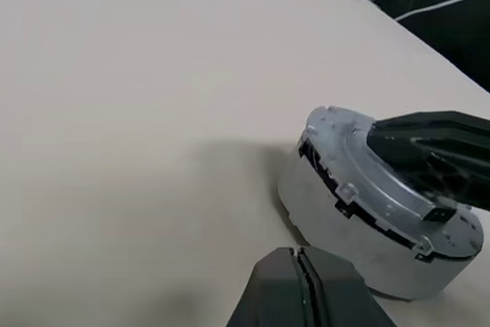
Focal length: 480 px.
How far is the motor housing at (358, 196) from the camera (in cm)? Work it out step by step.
True size ≈ 9.0 cm
Edges: (298, 140), (449, 281)
Size in pixels = √((449 − 298)² + (281 − 140)²) = 207 px
Depth = focal length × true size ÷ size in pixels = 480 × 9.0 ÷ 207 = 20.9 cm
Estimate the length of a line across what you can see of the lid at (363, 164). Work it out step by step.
True size ≈ 8.9 cm
Edges: (311, 114), (462, 258)
Size in pixels = √((462 − 311)² + (258 − 114)²) = 209 px
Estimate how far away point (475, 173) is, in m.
0.168
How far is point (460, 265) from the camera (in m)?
0.199
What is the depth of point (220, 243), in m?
0.195
